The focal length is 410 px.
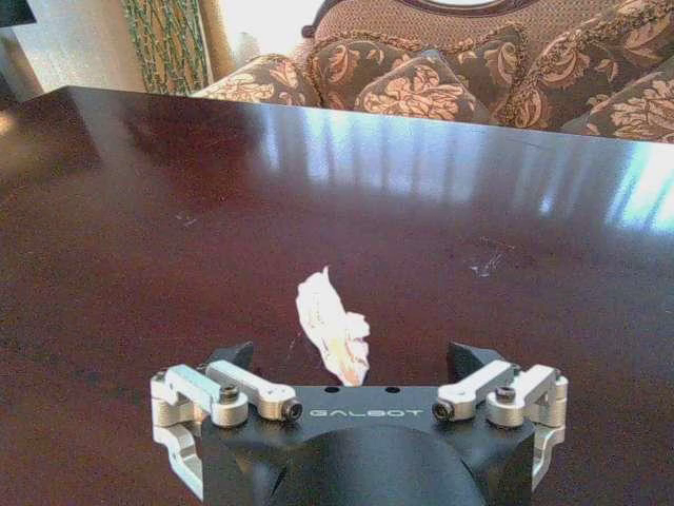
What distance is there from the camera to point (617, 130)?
102.3 cm

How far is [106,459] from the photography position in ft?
0.552

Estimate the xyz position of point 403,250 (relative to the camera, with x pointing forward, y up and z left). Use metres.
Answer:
(0.271, 0.003, -0.046)

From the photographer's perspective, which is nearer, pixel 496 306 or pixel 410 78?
pixel 496 306

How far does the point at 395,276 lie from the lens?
252 mm

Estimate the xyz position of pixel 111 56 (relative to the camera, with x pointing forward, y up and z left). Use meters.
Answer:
(2.397, 1.168, 1.309)

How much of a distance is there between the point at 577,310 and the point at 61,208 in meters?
0.376

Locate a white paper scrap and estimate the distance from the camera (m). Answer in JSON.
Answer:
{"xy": [332, 337], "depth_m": 0.205}

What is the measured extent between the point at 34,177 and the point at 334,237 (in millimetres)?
297

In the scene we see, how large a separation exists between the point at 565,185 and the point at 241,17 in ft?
8.259

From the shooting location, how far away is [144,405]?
0.615 ft

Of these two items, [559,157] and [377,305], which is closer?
[377,305]

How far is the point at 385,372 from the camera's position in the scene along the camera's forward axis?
0.658 ft

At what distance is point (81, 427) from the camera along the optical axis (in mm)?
179

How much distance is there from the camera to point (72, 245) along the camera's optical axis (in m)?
0.290

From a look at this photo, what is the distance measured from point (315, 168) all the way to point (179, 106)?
0.839 ft

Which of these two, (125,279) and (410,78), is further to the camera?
(410,78)

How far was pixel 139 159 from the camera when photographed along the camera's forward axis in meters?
0.398
